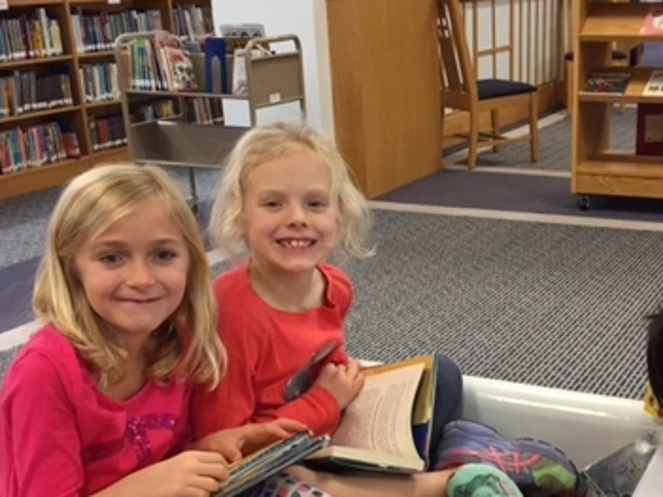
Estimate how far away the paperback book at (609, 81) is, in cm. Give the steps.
Opposite edges: (585, 82), (628, 83)
Real span ≈ 20.1 cm
Apparent span = √((628 − 585)² + (83 − 82)²) = 43 px
Focal length ≈ 1010 px
Distance = focal length × real span / apparent span = 1010 × 20.1 / 43 = 472.1 cm
